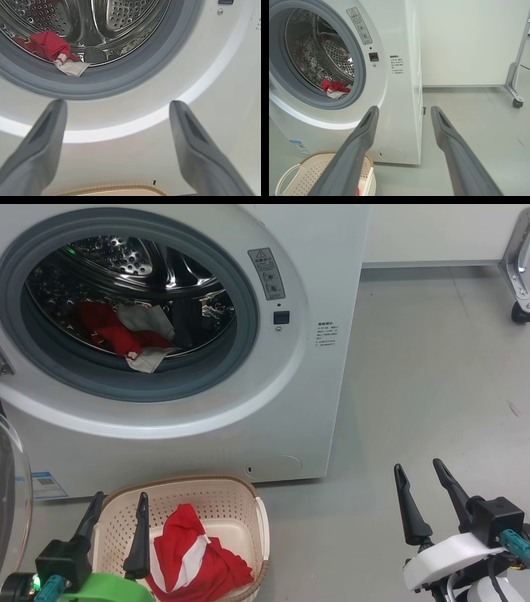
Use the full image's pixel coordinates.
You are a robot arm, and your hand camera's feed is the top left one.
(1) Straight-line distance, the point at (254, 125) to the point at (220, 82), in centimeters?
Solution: ~47.6 cm
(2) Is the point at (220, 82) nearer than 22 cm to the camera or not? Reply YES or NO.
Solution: NO
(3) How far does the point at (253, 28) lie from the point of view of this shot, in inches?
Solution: ~12.7 in
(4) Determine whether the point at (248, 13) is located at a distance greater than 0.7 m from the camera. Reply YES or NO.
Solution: NO
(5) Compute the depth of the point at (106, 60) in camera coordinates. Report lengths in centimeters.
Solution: ~39.9 cm
